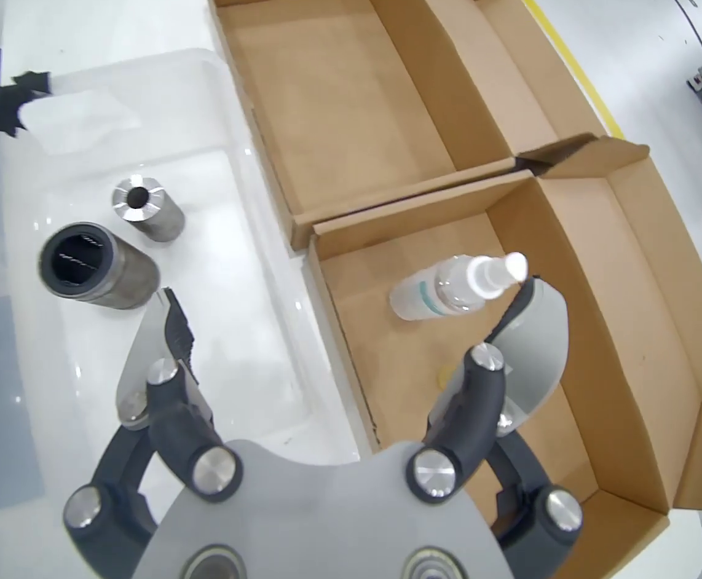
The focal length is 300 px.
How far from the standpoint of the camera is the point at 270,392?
252 millimetres

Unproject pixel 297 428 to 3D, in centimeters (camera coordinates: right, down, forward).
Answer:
(-4.6, 11.7, 25.2)

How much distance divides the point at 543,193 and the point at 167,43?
41.9cm

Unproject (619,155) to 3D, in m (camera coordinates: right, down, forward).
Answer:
(0.291, -0.143, 0.300)

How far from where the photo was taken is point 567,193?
0.28 metres

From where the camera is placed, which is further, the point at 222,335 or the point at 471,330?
the point at 471,330

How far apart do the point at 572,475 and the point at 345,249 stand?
31.4cm

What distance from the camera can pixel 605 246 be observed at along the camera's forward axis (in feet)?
0.95

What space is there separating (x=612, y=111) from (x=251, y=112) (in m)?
1.86

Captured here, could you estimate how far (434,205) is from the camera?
0.804 feet

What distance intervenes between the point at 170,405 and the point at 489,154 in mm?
316

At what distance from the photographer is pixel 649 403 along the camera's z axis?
0.826 ft

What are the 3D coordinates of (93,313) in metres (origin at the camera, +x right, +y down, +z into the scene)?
(-0.217, 0.021, 0.233)

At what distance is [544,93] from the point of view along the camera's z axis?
0.39 m

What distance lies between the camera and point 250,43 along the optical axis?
0.982 ft

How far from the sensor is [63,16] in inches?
10.49

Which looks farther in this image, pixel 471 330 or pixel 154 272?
pixel 471 330

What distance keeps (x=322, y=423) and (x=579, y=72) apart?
6.390 feet

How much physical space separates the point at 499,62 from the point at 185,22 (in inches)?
15.49

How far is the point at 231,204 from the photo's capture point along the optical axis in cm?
27.1
